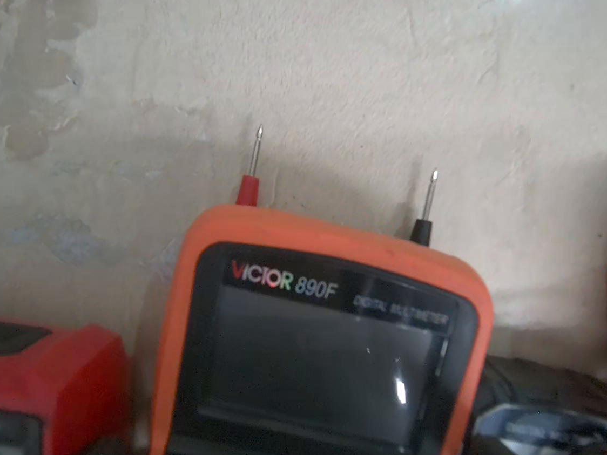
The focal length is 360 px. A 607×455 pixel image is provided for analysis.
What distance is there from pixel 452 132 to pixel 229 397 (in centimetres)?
10.1

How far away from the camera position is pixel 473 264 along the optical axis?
125 millimetres

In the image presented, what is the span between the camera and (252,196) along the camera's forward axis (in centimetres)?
11.8

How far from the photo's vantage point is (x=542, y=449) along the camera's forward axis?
0.10 meters

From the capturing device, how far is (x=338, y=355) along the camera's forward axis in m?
0.09

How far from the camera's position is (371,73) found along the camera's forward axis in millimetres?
118

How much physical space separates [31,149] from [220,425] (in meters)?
0.10

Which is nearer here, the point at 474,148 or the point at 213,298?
the point at 213,298

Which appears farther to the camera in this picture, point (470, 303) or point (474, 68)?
point (474, 68)

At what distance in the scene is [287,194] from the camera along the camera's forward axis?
0.12 metres

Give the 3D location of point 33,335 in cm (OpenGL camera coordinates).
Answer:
(-7.3, -2.8, -9.6)

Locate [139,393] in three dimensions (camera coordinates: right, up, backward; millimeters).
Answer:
(-59, -56, -126)

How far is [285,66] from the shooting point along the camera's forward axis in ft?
0.39

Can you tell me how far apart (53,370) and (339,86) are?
0.11m

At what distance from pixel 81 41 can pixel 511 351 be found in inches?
6.81

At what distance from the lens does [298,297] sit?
83 millimetres

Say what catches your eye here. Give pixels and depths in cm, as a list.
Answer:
- orange Victor multimeter (318, 361): 8.5 cm
